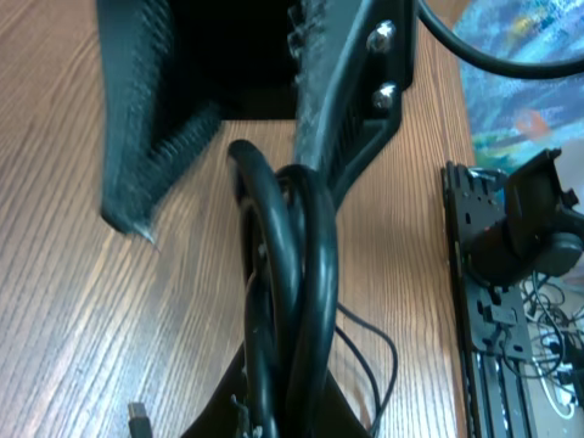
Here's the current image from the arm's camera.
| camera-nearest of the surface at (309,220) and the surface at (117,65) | surface at (309,220) |
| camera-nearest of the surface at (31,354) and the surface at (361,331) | surface at (31,354) |
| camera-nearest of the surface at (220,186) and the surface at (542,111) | surface at (220,186) |
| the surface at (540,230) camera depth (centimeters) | 32 |
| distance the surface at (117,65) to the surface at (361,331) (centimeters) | 34 |
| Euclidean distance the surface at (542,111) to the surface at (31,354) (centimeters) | 108 |
